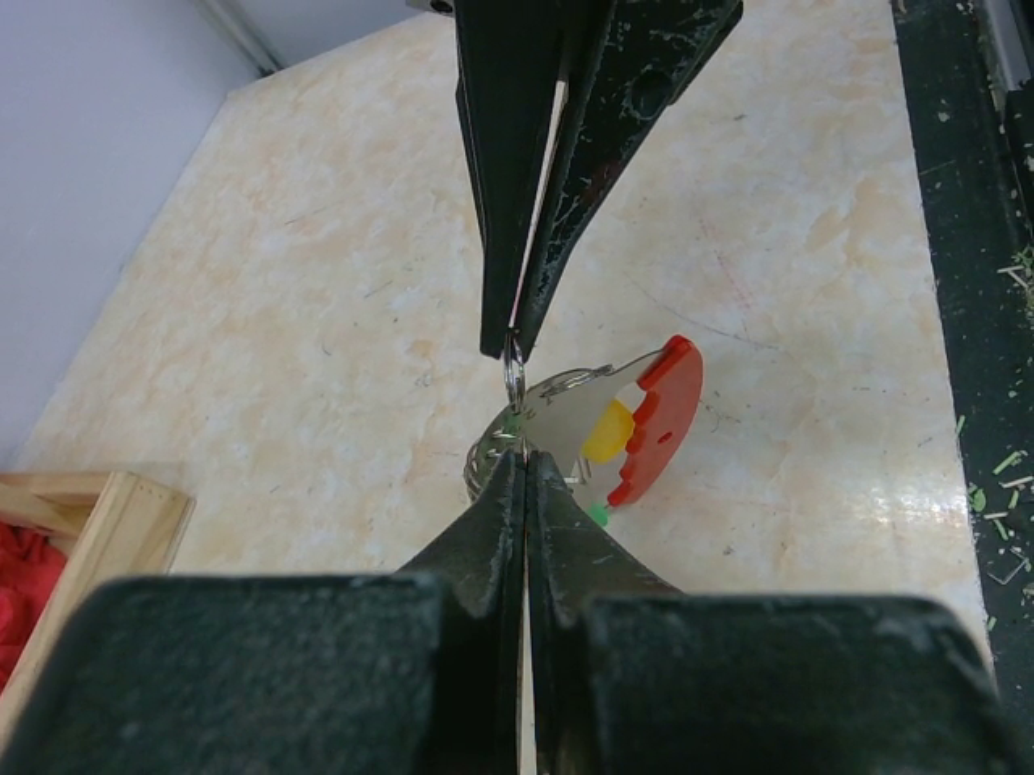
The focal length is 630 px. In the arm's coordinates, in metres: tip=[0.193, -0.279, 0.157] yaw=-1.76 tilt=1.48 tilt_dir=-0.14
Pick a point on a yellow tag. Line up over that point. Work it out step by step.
Yellow tag: at (616, 427)
Going straight down, the gripper lands at: (700, 612)
Error right in the picture ≈ 0.007 m (as if seen from straight overhead; perspective puts the point's pixel left of the landing spot)
Error up in the picture ≈ 0.034 m
Picture right, in the arm's axes = (cos(yaw), sin(yaw)) = (cos(-1.76), sin(-1.76)) = (-0.188, -0.982)
Picture up, in the arm's axes = (-sin(yaw), cos(yaw)) = (0.982, -0.188)
Move = error right × picture right + error up × picture up = 0.007 × (-0.188, -0.982) + 0.034 × (0.982, -0.188) = (0.032, -0.013) m
Goal = tip + move = (0.193, -0.279) + (0.032, -0.013) = (0.225, -0.292) m
Distance to move = √(0.032² + (-0.013)²) = 0.035 m
Lined up to begin with (within 0.02 m)? 0.035 ≥ 0.02, so no
